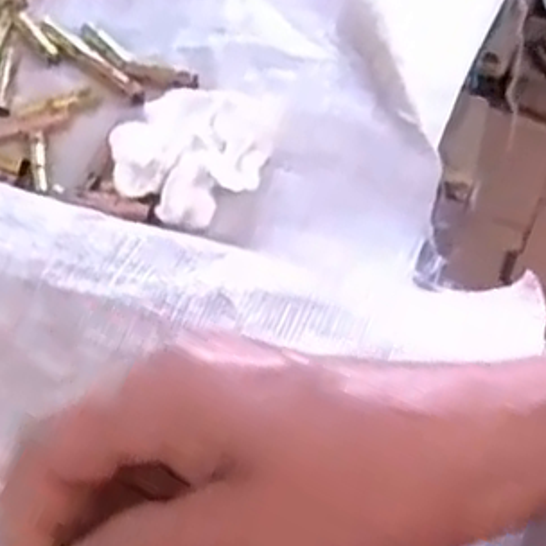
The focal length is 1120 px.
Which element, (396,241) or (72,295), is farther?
(396,241)

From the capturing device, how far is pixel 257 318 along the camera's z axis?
0.39 m

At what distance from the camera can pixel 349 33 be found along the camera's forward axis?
1.668 feet

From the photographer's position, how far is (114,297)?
1.324 feet

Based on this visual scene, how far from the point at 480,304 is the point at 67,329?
15.2cm

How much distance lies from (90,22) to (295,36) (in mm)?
103

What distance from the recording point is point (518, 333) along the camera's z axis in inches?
16.25

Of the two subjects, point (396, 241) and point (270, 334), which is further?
point (396, 241)

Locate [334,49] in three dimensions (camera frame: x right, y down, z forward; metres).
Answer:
(0.029, -0.102, 0.511)

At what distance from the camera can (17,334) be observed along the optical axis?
0.40 metres

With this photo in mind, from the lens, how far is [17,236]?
0.44m

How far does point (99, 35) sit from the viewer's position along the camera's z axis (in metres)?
0.53

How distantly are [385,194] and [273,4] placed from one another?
0.409ft

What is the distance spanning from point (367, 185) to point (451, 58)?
8.4cm

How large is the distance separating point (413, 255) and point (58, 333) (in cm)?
14.9

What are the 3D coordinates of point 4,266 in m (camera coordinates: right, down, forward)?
(-0.102, -0.002, 0.422)

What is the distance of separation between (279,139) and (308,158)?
16mm

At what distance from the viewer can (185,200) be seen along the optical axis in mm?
462

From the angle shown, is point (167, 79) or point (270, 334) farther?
point (167, 79)

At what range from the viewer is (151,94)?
0.51m

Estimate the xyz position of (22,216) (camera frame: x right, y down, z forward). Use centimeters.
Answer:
(-10.2, -2.3, 44.9)
